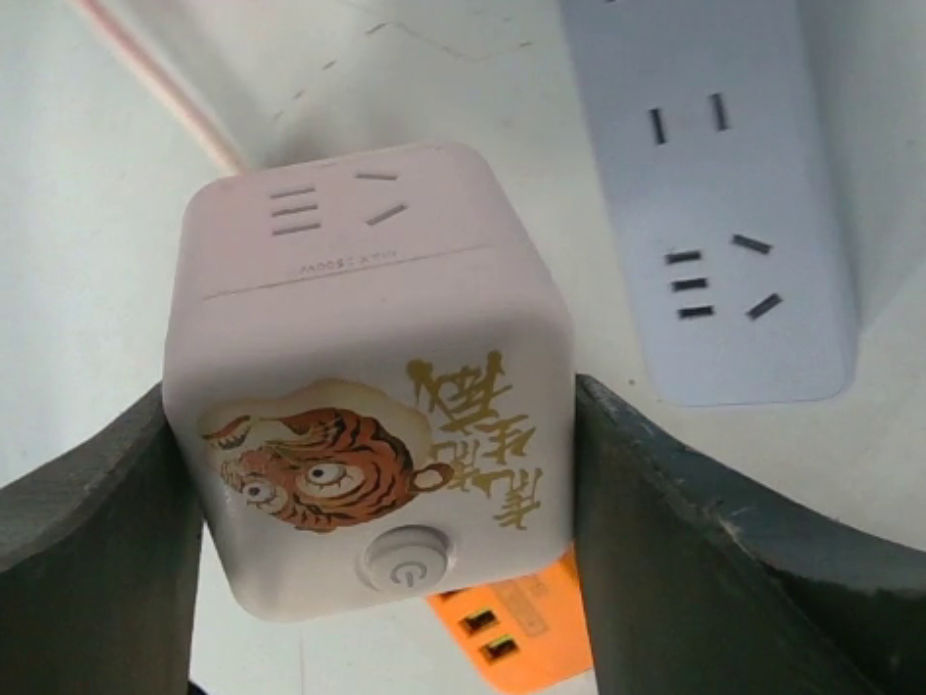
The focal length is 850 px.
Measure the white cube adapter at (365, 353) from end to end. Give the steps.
Real size ~ 7.4 cm
Endpoints: (329, 161), (411, 596)
Size in pixels = sqrt((411 - 329)**2 + (596 - 161)**2) = 443 px
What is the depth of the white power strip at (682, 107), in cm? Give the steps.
Real size ~ 4.4 cm
Endpoints: (590, 126), (809, 83)
Size in pixels = sqrt((809 - 590)**2 + (126 - 83)**2) = 223 px
Distance from the camera = focal length * real size / size in pixels = 850 * 4.4 / 223 = 16.8 cm
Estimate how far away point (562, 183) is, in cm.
22.2
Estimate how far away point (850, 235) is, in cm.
18.8
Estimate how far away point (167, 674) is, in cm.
11.2
